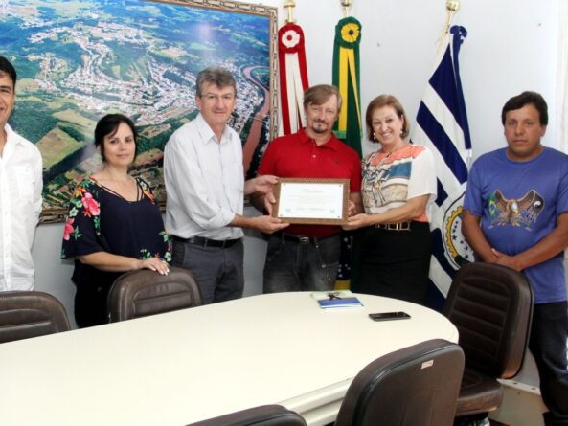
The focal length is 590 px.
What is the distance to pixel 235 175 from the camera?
3464 mm

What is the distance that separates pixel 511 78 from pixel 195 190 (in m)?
2.09

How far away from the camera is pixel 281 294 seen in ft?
9.03

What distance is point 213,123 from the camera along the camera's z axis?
3.36 metres

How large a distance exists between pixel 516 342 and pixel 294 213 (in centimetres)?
135

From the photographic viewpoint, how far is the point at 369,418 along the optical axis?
1367 millimetres

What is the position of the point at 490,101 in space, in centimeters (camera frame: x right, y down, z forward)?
(132, -71, 382)

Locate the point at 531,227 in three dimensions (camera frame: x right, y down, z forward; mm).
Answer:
(1261, 73, 3064)

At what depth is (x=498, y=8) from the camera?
377 centimetres

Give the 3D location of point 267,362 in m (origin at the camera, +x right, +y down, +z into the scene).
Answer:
(-0.05, 0.47, 1.86)

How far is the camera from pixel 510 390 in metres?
3.63

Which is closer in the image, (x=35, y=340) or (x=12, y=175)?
(x=35, y=340)

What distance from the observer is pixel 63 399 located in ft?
5.05

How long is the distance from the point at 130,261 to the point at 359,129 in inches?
78.7

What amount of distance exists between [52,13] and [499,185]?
2.61 metres

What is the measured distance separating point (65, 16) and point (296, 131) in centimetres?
167

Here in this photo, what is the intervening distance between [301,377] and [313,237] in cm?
182

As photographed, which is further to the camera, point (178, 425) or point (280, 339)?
point (280, 339)

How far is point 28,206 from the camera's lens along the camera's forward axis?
105 inches

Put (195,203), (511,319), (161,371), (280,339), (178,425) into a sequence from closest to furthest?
(178,425) → (161,371) → (280,339) → (511,319) → (195,203)

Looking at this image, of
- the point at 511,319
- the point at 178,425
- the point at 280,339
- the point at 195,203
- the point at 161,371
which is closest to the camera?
the point at 178,425

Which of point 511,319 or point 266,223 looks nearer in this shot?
point 511,319

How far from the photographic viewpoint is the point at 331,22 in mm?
4564
